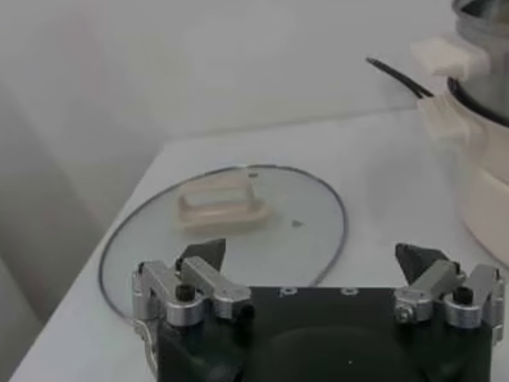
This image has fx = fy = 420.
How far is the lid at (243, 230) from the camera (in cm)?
48.3
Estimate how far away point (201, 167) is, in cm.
63.3
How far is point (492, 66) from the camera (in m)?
0.307
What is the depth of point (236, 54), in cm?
66.4
